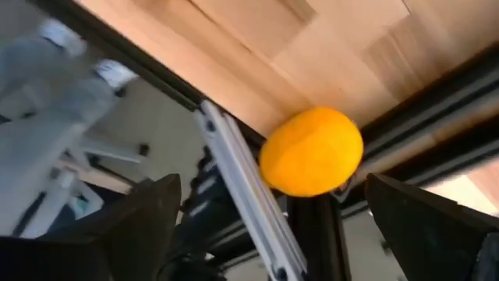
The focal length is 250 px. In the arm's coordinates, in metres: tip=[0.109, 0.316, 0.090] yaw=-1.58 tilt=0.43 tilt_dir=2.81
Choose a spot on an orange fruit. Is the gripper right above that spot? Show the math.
Orange fruit: pixel (312, 152)
Where the gripper would land: (289, 77)
Gap right in the picture ≈ 0.020 m
Gap up in the picture ≈ -0.037 m
Picture right, in the arm's axes = (cos(yaw), sin(yaw)) = (cos(-1.58), sin(-1.58)) = (-0.009, -1.000)
Picture up, in the arm's axes = (-sin(yaw), cos(yaw)) = (1.000, -0.009)
Move = gap right × picture right + gap up × picture up = 0.020 × (-0.009, -1.000) + (-0.037) × (1.000, -0.009) = (-0.037, -0.020) m
Goal = tip + move = (0.109, 0.316) + (-0.037, -0.020) = (0.072, 0.296) m
Length of the move = √((-0.037)² + (-0.020)²) = 0.042 m
Lined up (within 0.02 m)? 0.042 ≥ 0.02, so no
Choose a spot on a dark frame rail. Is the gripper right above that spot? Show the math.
Dark frame rail: pixel (437, 117)
Where the gripper would land: (289, 77)
Gap right in the picture ≈ 0.103 m
Gap up in the picture ≈ -0.017 m
Picture right, in the arm's axes = (cos(yaw), sin(yaw)) = (cos(-1.58), sin(-1.58)) = (-0.009, -1.000)
Picture up, in the arm's axes = (-sin(yaw), cos(yaw)) = (1.000, -0.009)
Move = gap right × picture right + gap up × picture up = 0.103 × (-0.009, -1.000) + (-0.017) × (1.000, -0.009) = (-0.018, -0.103) m
Goal = tip + move = (0.109, 0.316) + (-0.018, -0.103) = (0.091, 0.213) m
Length of the move = √((-0.018)² + (-0.103)²) = 0.105 m
Lined up (within 0.02 m)? 0.105 ≥ 0.02, so no
